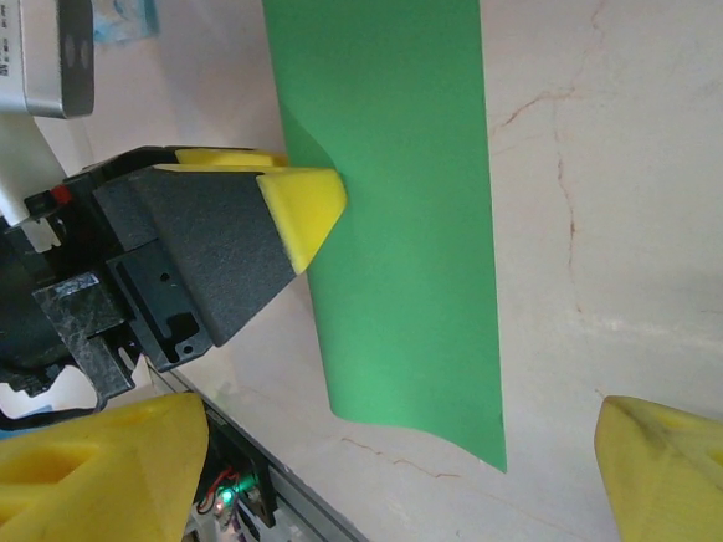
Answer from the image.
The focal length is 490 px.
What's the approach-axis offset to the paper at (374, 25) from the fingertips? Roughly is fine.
11 centimetres.
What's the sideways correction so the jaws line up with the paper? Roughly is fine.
Left by 1 centimetre.
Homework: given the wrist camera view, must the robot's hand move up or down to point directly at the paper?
Up.
